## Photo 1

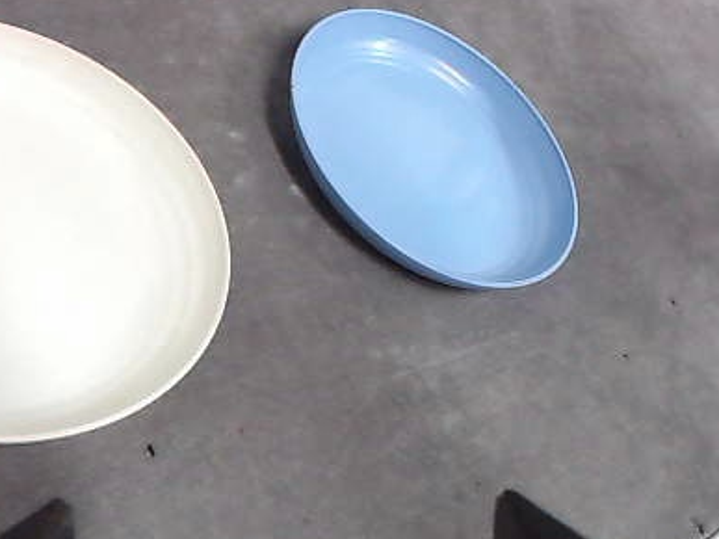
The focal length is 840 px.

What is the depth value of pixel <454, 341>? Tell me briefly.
The distance from the camera to pixel <454, 341> is 464 mm.
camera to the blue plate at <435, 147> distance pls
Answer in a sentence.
The z-distance from the camera to the blue plate at <435, 147> is 539 mm.
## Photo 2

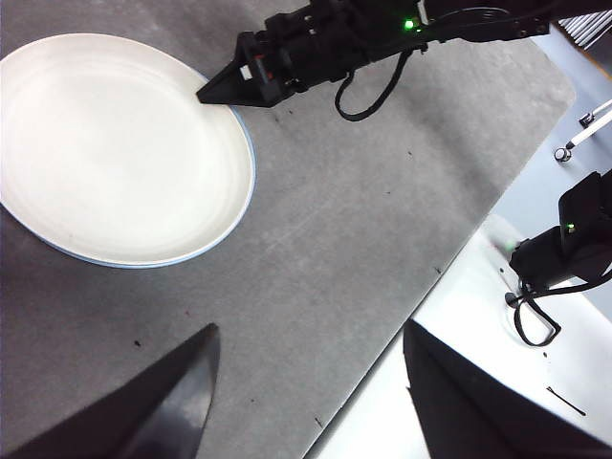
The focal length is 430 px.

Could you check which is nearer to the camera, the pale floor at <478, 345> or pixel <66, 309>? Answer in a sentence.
When the pale floor at <478, 345> and pixel <66, 309> are compared by distance to the camera, the closer is pixel <66, 309>.
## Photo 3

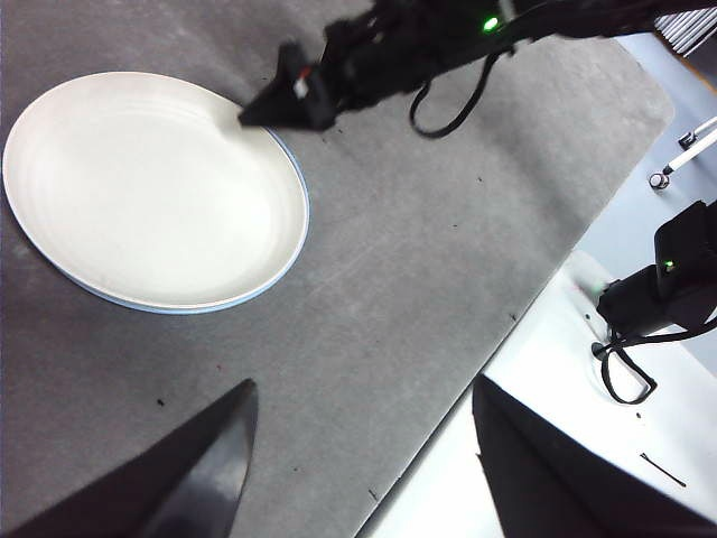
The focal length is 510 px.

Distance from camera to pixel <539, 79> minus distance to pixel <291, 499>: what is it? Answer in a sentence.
Subtracting the depth of pixel <291, 499> from that of pixel <539, 79> gives 370 mm.
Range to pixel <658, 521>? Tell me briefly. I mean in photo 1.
The camera sees pixel <658, 521> at a depth of 473 mm.
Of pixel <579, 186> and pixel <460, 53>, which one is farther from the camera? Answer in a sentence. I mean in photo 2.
Comparing how far pixel <460, 53> and pixel <579, 186> are from the camera, the farther is pixel <460, 53>.
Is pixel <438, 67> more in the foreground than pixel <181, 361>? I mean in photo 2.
No
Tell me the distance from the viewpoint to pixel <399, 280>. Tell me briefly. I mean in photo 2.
The camera sees pixel <399, 280> at a depth of 464 mm.
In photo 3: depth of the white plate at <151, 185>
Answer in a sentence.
The distance between the lens and the white plate at <151, 185> is 389 mm.
